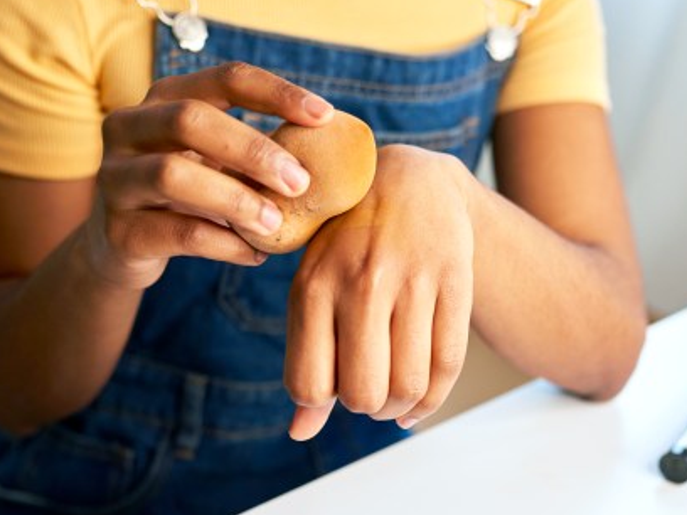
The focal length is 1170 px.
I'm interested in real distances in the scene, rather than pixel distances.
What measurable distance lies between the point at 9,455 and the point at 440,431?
29 centimetres

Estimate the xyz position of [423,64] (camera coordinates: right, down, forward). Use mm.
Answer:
(48, -115, 703)

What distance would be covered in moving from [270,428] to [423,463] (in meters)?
0.18

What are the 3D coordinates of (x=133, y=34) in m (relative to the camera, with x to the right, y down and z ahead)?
(-0.12, -0.12, 0.65)

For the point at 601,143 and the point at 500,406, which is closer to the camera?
the point at 500,406

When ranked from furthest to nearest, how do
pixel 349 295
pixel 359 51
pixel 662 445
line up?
1. pixel 359 51
2. pixel 662 445
3. pixel 349 295

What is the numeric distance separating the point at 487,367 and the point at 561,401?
0.90 ft

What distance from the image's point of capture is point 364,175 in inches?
17.4

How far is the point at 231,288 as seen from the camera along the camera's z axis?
69 cm

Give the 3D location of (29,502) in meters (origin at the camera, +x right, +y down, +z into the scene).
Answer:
(-0.19, 0.15, 0.69)

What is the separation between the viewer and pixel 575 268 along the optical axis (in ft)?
2.01

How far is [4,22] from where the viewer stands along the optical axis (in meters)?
0.64

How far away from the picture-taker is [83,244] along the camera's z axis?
53cm

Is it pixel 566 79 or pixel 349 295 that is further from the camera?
pixel 566 79

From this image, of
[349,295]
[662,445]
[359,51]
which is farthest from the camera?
[359,51]

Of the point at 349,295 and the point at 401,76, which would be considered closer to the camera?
the point at 349,295

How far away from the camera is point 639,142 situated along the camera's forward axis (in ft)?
5.42

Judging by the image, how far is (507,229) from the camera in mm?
552

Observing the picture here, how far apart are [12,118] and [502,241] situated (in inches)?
11.1

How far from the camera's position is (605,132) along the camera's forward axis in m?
0.74

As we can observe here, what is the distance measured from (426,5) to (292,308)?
0.33 meters

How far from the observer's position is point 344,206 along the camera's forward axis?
44 centimetres

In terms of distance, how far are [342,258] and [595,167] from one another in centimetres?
32
